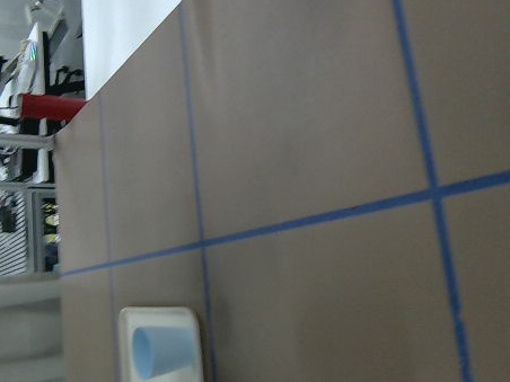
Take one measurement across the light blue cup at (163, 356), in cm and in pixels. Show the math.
Physical size ~ 6.8 cm
Endpoints: (163, 327), (163, 373)
Size in pixels = 373 - 327 = 46 px
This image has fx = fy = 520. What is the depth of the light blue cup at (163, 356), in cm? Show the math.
Distance from the camera = focal length * physical size / size in pixels = 520 * 6.8 / 46 = 76.9 cm
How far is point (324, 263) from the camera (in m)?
0.57
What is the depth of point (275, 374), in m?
0.64
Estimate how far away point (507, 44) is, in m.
0.40
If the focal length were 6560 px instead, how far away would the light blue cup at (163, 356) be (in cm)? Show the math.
Distance from the camera = focal length * physical size / size in pixels = 6560 * 6.8 / 46 = 969.7 cm
